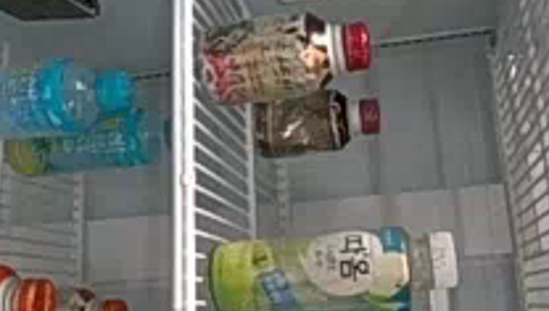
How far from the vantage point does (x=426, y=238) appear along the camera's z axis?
1.335 feet

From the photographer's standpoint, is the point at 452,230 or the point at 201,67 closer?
the point at 201,67

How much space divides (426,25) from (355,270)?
389mm

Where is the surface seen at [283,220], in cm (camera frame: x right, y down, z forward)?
(1.2, 8.1, 71.8)

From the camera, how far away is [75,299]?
0.591m

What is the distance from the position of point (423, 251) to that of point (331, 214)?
312 mm

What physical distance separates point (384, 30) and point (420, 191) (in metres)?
0.202

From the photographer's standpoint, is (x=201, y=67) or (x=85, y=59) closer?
(x=201, y=67)

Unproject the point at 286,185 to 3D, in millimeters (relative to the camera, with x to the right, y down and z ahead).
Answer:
(16, 39, 734)

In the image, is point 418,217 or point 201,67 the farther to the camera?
point 418,217

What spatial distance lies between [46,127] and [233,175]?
16.9cm

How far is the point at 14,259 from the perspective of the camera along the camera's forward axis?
651 mm

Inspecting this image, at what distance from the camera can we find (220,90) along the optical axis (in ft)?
1.476

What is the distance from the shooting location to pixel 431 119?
0.722m

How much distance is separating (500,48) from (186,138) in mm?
431

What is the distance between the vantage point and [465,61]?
726 millimetres

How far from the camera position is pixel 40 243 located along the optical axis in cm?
69.4

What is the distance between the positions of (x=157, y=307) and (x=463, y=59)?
0.505 meters

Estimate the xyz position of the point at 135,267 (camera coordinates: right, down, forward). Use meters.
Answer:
(-0.180, 0.147, 0.754)

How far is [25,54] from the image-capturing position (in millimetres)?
701

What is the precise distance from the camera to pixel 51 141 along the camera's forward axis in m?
0.631
